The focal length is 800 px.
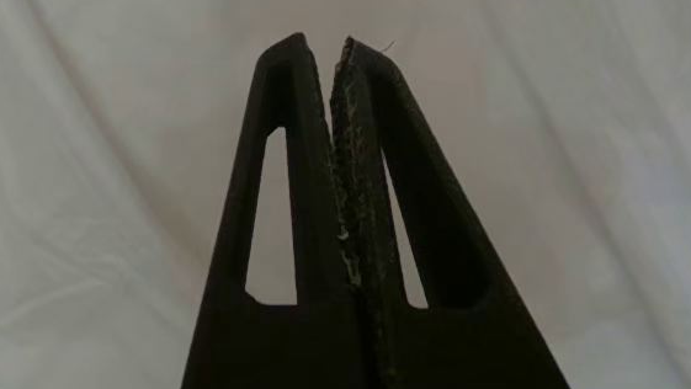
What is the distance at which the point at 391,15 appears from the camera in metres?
0.245

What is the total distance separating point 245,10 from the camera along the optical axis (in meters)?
0.242

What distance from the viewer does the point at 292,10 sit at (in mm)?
244

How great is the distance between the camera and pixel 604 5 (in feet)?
0.781

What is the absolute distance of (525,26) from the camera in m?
0.246

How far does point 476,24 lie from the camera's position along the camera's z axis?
0.246 metres
